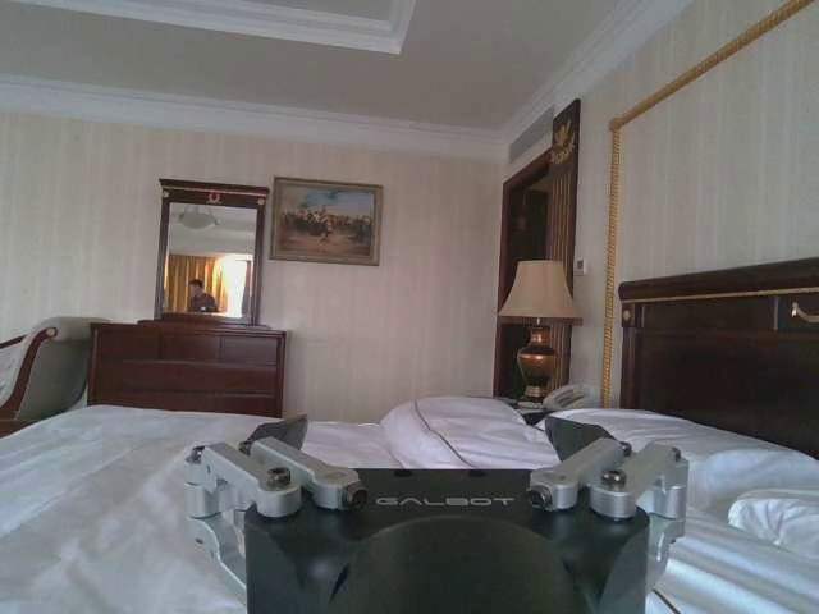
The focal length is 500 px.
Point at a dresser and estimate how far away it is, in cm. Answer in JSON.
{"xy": [202, 365], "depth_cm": 314.6}
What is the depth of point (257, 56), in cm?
298.5
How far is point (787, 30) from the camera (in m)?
1.54
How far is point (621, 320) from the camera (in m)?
2.31
